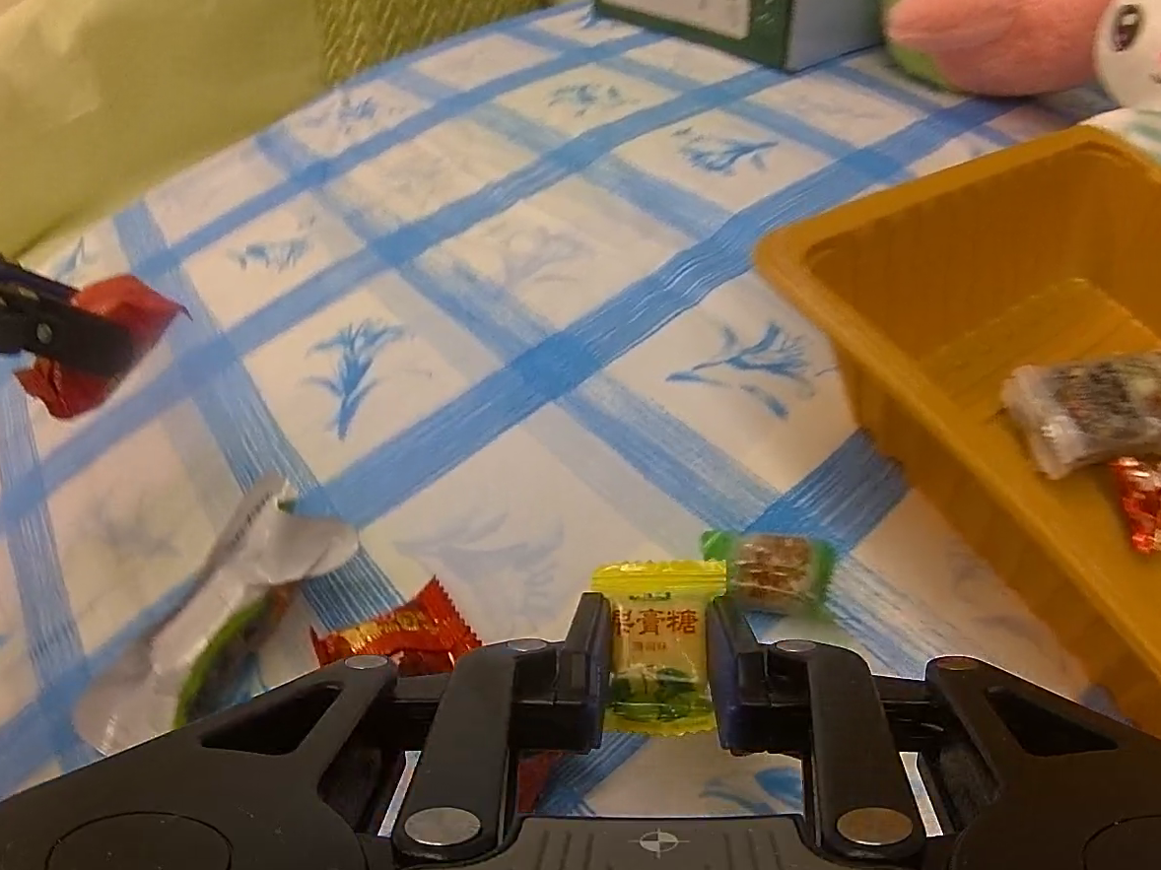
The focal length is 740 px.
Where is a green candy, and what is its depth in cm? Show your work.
Pixel: (774, 573)
Edge pixels: (764, 612), (770, 533)
Apparent size = √((770 - 764)² + (612 - 533)²) = 79 px
True size ≈ 2.3 cm
Distance = focal length · true size / apparent size = 740 · 2.3 / 79 = 21.5 cm
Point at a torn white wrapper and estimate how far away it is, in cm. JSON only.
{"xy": [256, 573], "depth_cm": 19.5}
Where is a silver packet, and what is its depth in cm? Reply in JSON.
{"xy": [1102, 405], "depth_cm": 22.5}
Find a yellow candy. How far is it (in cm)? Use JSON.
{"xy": [659, 658], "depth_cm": 12.9}
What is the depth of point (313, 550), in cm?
20.4
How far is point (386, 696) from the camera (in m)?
0.08
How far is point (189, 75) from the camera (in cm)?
99.5
